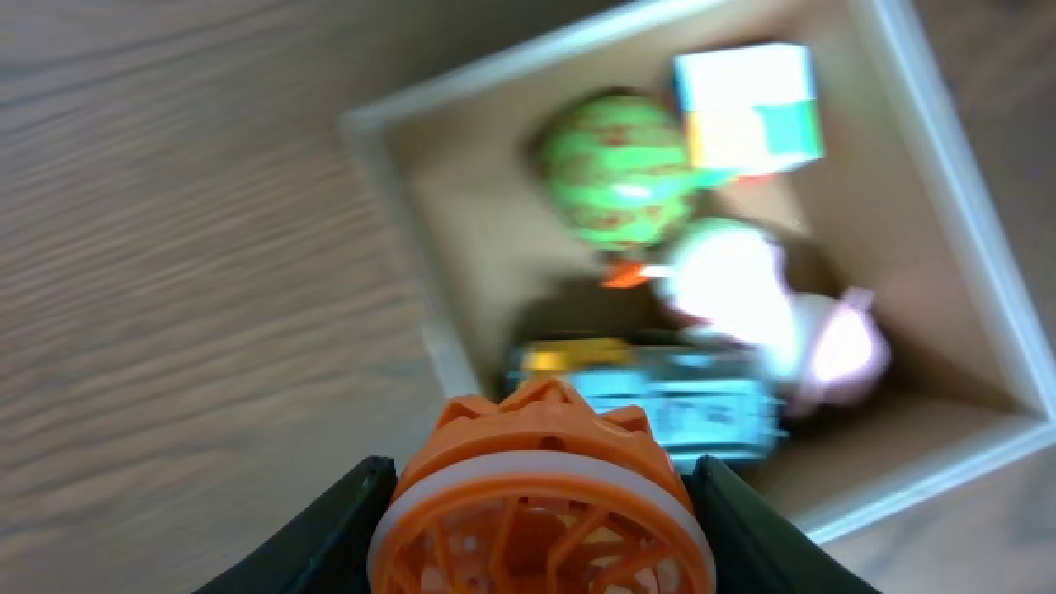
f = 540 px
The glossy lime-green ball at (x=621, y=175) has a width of 6.0 centimetres.
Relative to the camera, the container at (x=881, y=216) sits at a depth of 21.5 centimetres.
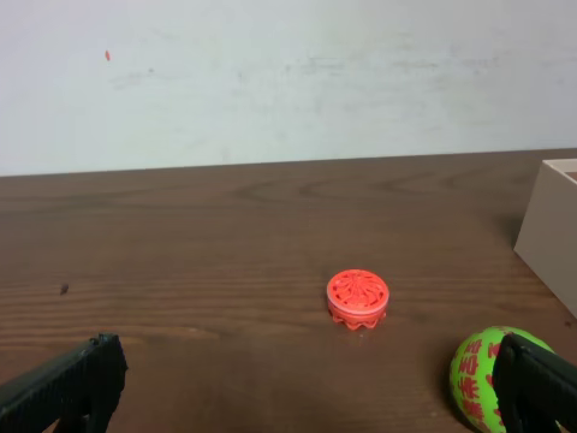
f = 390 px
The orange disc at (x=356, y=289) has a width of 4.9 centimetres.
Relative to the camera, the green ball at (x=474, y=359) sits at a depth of 23.2 centimetres.
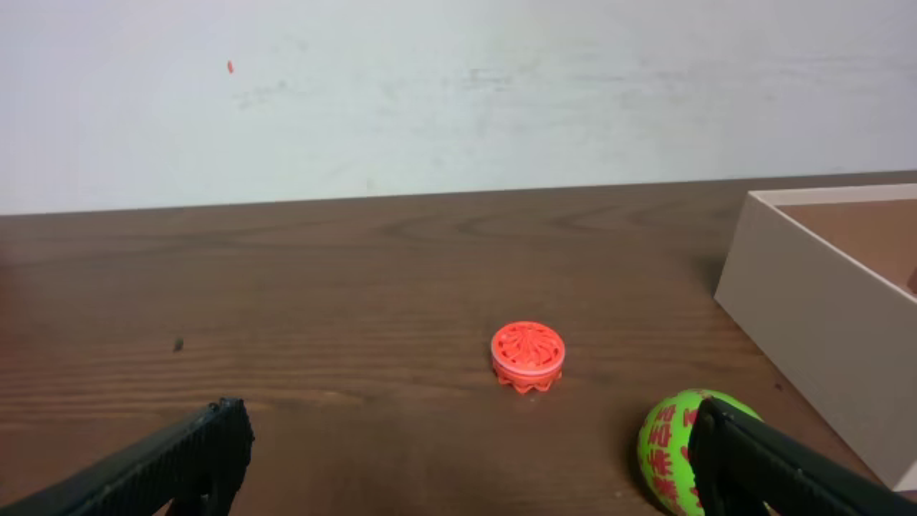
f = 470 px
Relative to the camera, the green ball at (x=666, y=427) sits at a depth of 23.2 centimetres.
